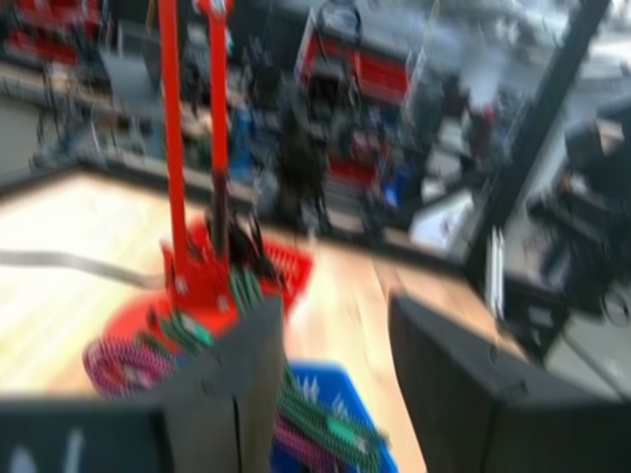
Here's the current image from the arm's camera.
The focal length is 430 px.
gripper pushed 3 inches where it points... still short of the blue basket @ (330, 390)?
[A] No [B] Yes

[B] Yes

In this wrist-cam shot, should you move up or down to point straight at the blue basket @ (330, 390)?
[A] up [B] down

[B] down

